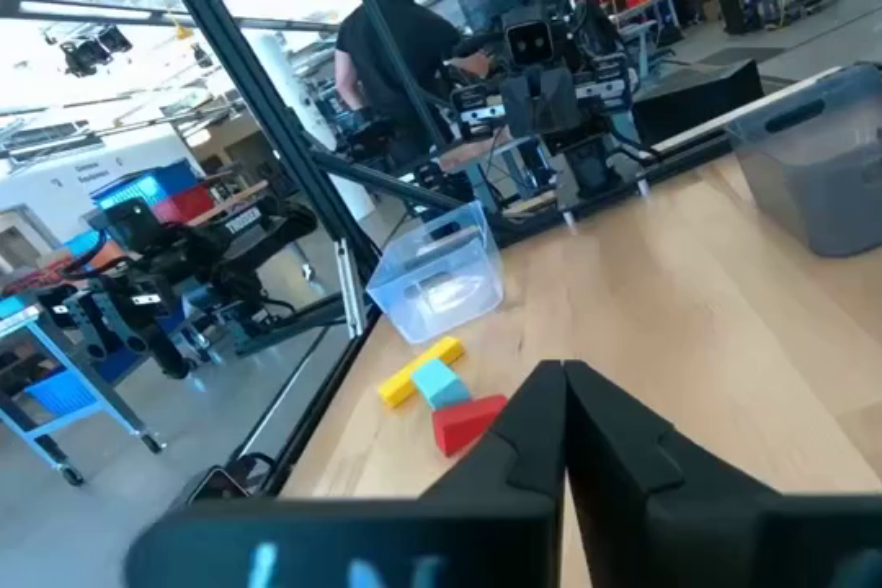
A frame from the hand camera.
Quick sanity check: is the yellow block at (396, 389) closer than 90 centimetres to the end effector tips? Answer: yep
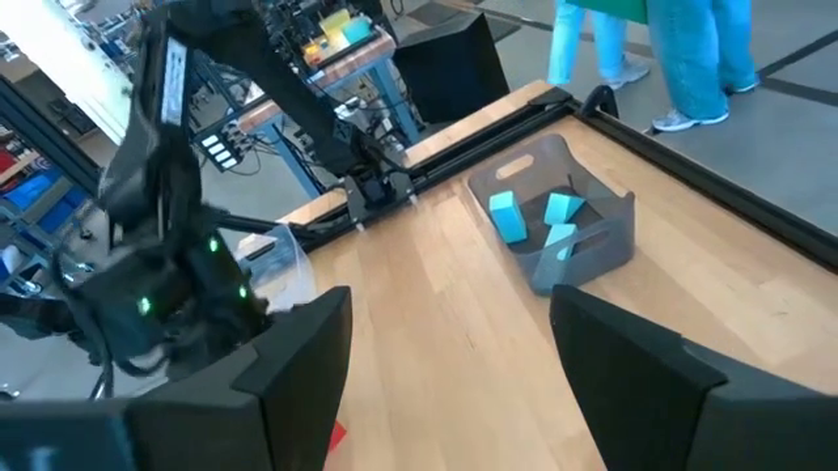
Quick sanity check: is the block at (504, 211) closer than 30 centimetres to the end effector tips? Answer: nope
